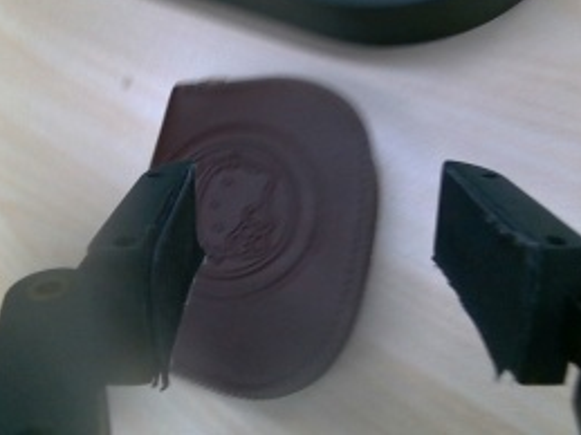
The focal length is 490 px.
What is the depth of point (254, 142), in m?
0.17
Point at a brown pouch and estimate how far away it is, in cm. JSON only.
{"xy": [270, 137], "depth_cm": 17.1}
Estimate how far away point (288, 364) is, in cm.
14.5
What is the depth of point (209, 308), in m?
0.16
